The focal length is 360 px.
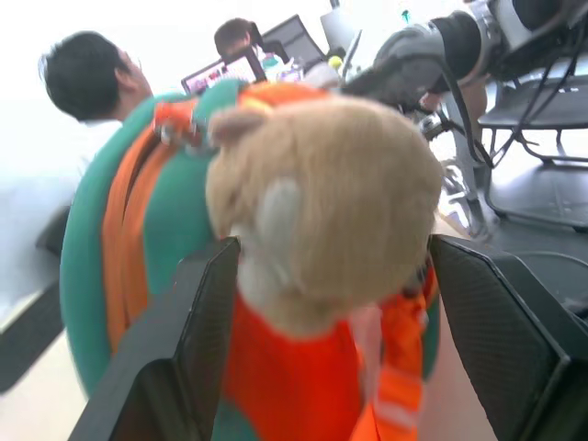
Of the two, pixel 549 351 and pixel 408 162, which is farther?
pixel 408 162

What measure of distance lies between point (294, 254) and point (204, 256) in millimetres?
28

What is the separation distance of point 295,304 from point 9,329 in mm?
796

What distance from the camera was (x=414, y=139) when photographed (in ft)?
0.341

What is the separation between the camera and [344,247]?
0.096 meters

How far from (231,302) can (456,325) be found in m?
0.056

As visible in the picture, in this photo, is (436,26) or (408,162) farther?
(436,26)

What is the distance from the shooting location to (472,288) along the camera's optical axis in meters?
0.080

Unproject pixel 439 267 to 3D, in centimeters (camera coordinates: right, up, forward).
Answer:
(3.8, -1.2, 9.3)

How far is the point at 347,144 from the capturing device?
96 millimetres

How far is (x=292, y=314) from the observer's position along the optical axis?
110 millimetres

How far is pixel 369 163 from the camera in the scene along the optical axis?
3.78 inches

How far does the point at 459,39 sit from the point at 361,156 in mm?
262

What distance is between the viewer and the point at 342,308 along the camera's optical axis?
0.105 metres

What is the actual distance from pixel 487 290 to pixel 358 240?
1.31 inches

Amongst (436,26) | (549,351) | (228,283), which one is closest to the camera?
(549,351)

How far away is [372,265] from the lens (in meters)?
0.100

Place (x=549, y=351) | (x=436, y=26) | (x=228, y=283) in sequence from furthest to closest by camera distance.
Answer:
(x=436, y=26) > (x=228, y=283) > (x=549, y=351)

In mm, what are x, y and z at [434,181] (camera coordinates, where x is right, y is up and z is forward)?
(39, 11, 101)

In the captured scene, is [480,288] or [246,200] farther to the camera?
[246,200]

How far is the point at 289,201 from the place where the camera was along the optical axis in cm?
9.7

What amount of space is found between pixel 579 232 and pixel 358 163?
1.150 m

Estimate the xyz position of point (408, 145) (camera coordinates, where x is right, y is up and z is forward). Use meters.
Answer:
(0.032, 0.021, 0.101)
